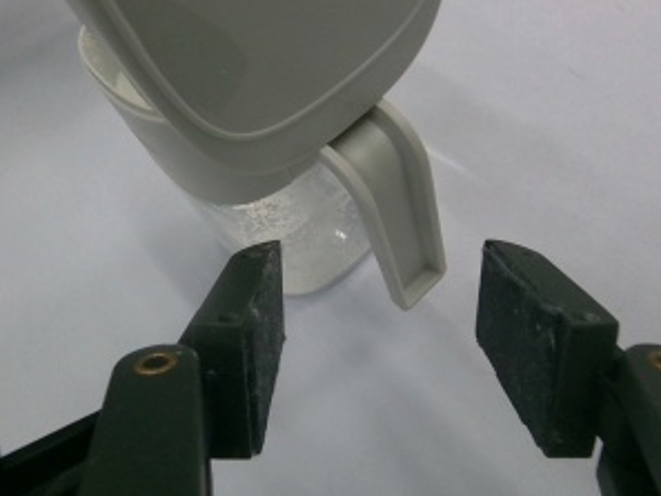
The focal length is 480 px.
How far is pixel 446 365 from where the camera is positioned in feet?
0.564

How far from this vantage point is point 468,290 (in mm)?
185

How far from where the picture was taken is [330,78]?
0.104 m

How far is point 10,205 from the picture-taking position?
280mm

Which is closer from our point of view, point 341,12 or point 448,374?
point 341,12

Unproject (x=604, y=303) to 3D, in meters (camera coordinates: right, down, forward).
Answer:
(0.098, 0.020, 0.169)

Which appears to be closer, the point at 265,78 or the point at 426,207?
the point at 265,78

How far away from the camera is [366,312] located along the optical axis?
0.191 m

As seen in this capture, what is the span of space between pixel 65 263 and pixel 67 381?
6.5 centimetres

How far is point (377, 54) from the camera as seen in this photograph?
109 millimetres

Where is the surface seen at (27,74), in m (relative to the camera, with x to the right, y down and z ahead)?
(-0.215, -0.123, 0.349)

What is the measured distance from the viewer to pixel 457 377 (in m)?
0.169

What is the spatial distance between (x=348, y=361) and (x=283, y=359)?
0.085 ft

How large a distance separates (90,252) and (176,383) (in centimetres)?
20.5

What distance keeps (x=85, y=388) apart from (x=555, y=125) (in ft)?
0.768

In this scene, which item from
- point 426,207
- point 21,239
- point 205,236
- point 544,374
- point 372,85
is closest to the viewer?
point 544,374

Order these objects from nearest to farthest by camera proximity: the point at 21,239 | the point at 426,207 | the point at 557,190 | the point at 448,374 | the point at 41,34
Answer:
the point at 426,207
the point at 448,374
the point at 557,190
the point at 21,239
the point at 41,34

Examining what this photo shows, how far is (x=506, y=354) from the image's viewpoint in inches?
3.58

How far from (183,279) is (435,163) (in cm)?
12.6

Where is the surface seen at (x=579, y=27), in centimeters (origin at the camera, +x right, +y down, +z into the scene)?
(12.7, -11.2, 24.3)

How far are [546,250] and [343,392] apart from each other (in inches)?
3.74

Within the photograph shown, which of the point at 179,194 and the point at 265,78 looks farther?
the point at 179,194

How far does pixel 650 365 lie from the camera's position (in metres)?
0.067
